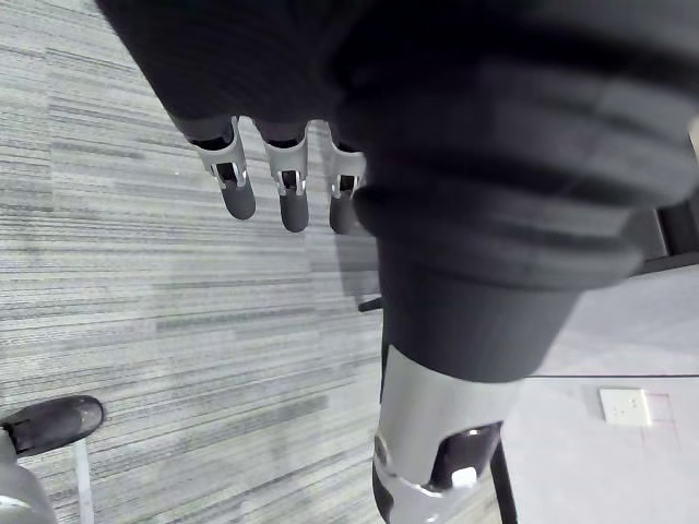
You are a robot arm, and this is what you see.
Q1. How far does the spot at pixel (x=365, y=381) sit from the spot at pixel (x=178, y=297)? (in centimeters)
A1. 45.5 centimeters.

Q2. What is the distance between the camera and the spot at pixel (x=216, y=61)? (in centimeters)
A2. 7.1 centimeters.

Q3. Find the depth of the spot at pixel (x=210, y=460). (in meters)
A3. 0.600 meters.

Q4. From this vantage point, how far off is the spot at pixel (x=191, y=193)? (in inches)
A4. 25.8 inches.

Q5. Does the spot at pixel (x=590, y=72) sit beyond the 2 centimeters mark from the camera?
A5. Yes.

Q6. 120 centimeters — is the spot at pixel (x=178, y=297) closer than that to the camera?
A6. Yes.

